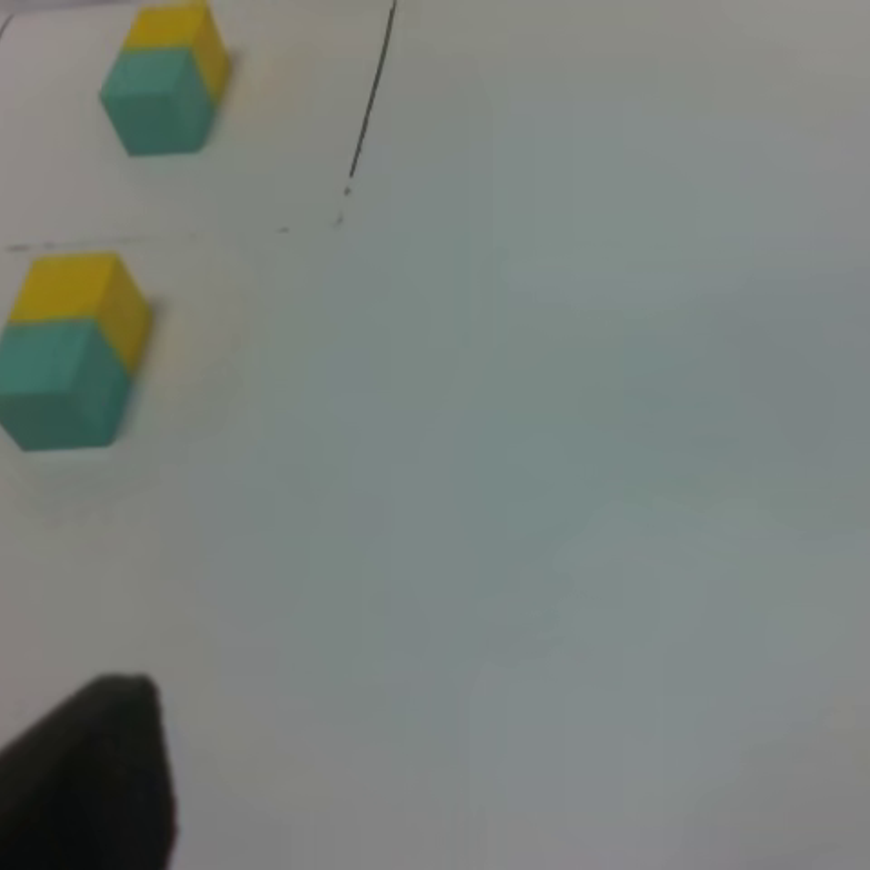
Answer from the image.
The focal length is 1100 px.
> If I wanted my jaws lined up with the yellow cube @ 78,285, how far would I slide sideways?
left: 6.9 inches
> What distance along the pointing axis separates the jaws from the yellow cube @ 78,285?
14.6 inches
